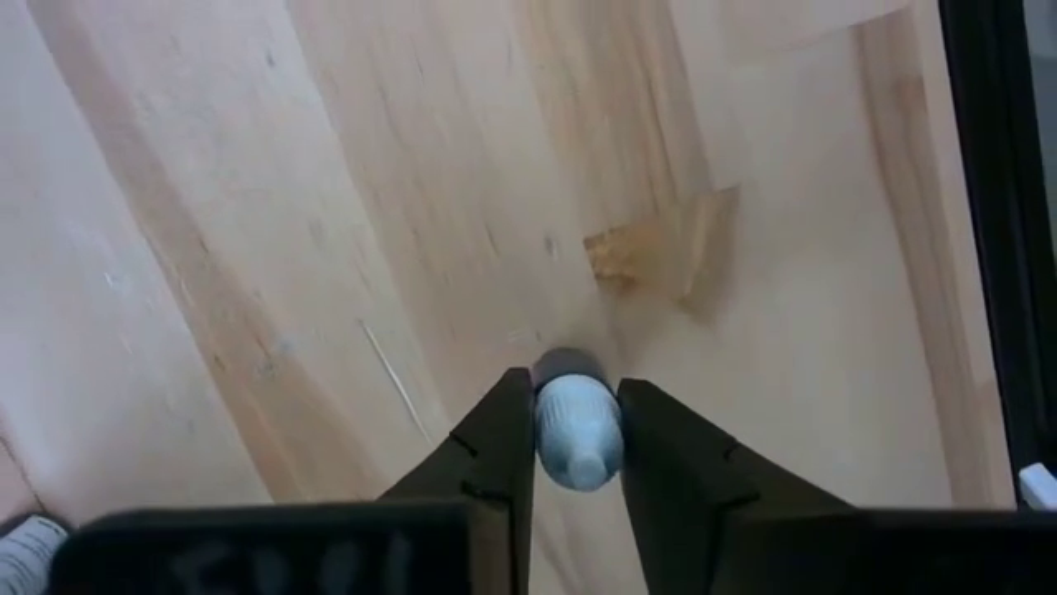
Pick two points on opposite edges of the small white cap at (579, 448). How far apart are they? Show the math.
True size: about 2.2 cm
Edges: (576, 375), (582, 489)
Size in the image = sqrt((582 - 576)^2 + (489 - 375)^2) = 114 px
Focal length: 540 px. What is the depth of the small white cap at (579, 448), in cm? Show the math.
Depth = focal length * true size / size in the image = 540 * 2.2 / 114 = 10.4 cm
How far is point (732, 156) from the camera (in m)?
0.127
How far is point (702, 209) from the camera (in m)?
0.129
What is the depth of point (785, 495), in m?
0.061
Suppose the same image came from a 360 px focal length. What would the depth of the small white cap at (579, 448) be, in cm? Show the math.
Depth = focal length * true size / size in the image = 360 * 2.2 / 114 = 6.9 cm
